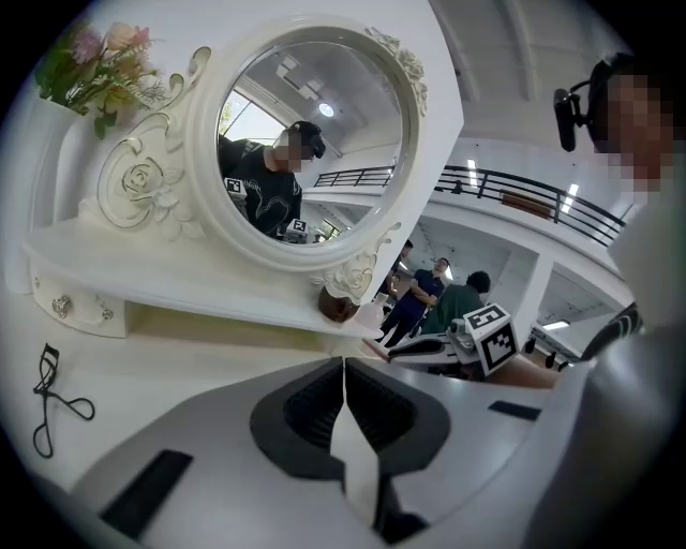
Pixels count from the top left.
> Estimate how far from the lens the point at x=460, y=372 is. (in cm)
18.4 cm
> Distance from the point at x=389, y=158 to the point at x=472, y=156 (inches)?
87.9 in
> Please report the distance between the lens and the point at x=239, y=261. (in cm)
27.0 cm
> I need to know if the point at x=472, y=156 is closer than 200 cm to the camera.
nope
